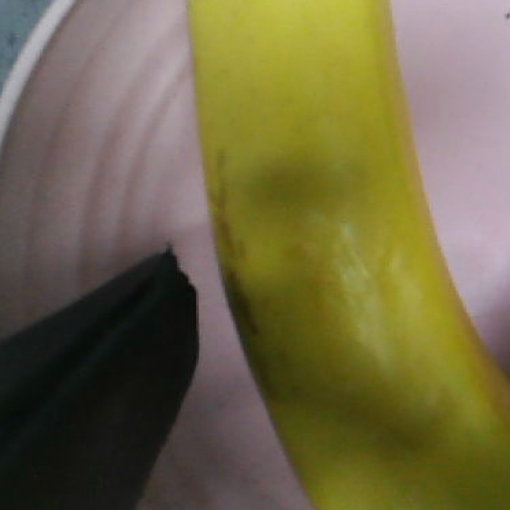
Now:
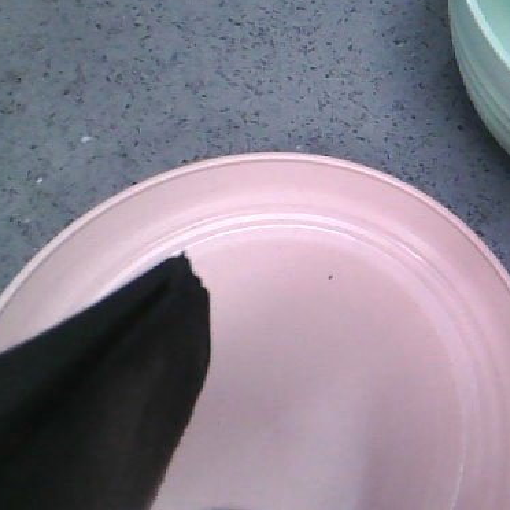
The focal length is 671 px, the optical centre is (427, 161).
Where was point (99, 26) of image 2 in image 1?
out of view
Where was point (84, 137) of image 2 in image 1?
out of view
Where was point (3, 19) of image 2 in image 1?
out of view
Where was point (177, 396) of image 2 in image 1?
on the gripper
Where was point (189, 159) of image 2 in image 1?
out of view
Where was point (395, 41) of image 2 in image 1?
out of view
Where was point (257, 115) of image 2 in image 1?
out of view
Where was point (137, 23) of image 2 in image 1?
out of view
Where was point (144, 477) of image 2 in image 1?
on the gripper
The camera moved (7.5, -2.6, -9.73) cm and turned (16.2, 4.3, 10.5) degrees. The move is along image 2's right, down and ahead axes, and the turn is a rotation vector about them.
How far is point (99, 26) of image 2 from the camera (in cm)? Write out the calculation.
Match in image 1: out of view, so can't triangulate
Depth ≈ 31.2 cm
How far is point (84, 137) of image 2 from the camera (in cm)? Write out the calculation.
Match in image 1: out of view, so can't triangulate
Depth ≈ 28.4 cm
